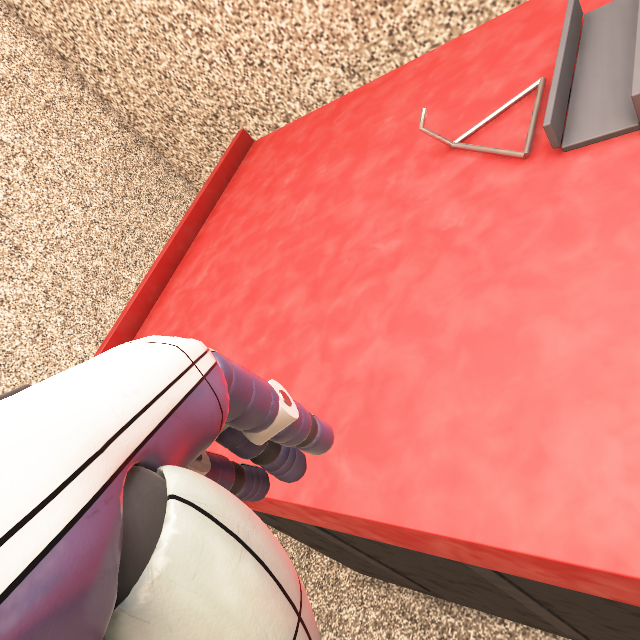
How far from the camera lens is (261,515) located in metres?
1.041

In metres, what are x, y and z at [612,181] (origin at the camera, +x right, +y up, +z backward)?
(0.268, 0.127, -0.468)

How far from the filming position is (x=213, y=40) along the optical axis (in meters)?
1.187

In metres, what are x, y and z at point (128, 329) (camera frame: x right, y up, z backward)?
(-0.356, -0.018, -0.949)

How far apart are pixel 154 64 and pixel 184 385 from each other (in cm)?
142.8

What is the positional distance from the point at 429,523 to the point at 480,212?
33.4 cm

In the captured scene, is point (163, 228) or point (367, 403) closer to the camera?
point (367, 403)

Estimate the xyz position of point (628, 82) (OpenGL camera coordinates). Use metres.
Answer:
(0.315, 0.243, -0.521)

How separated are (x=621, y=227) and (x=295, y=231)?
47.9 cm

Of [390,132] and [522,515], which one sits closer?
[522,515]

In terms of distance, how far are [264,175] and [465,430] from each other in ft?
2.543

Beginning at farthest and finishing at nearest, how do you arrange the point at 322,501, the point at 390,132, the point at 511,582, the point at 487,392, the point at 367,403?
the point at 390,132 > the point at 511,582 > the point at 367,403 > the point at 322,501 > the point at 487,392

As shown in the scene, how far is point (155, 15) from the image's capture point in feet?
3.885

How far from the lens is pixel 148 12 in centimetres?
118.4

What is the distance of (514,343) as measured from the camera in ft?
1.409

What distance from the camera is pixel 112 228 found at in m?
1.466

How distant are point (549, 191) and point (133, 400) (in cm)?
51.6

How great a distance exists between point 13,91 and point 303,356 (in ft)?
3.992

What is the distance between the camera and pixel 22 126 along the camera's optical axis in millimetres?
1315

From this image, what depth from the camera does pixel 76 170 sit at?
4.614 feet

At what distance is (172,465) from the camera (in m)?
0.095

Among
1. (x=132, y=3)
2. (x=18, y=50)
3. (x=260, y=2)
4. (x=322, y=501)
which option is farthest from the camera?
(x=18, y=50)

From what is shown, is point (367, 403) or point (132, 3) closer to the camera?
point (367, 403)
